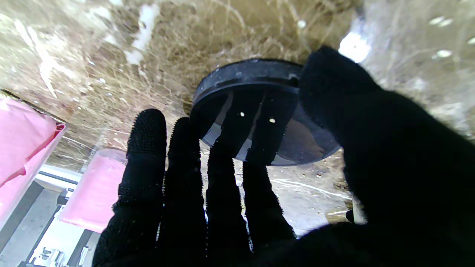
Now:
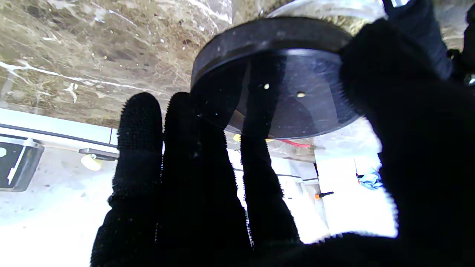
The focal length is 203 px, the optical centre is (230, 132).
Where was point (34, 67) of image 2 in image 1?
hidden
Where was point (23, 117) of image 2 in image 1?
hidden
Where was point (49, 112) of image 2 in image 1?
hidden
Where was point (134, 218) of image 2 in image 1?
on the gripper
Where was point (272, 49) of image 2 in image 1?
moved
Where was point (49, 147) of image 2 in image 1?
hidden
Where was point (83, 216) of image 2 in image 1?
out of view
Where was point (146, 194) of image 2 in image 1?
on the gripper
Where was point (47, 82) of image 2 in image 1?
hidden
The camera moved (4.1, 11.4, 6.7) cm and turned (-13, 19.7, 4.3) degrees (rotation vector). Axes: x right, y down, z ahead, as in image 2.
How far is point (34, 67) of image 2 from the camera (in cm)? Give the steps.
In image 1: hidden, so can't triangulate
Estimated depth ≈ 25.9 cm
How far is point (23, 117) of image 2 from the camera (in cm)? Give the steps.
In image 1: hidden, so can't triangulate
Estimated depth ≈ 44.5 cm
